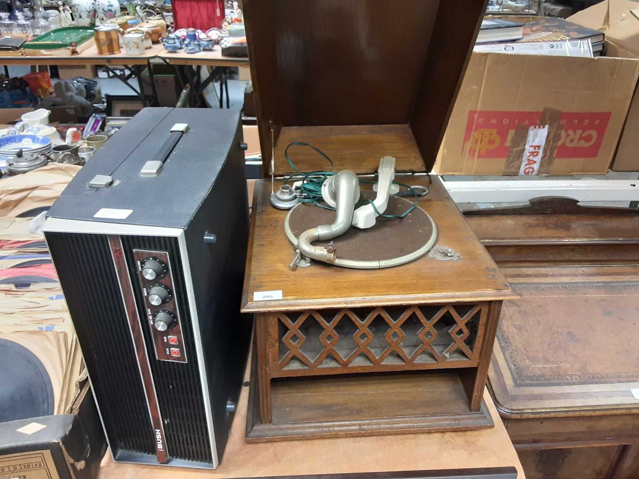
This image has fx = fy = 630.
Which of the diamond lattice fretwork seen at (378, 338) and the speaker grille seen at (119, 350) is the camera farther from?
the diamond lattice fretwork
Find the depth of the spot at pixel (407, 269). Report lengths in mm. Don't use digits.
one thousand eight millimetres
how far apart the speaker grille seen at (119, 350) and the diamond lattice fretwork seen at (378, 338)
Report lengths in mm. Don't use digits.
four hundred twenty-two millimetres
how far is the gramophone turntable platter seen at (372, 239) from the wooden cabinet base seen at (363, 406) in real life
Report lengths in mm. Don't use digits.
three hundred four millimetres
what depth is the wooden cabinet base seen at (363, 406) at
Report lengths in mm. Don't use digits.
one thousand one hundred twenty-two millimetres
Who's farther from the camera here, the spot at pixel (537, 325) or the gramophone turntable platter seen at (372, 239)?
the spot at pixel (537, 325)
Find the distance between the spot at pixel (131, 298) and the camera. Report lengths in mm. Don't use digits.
eight hundred seventy-seven millimetres
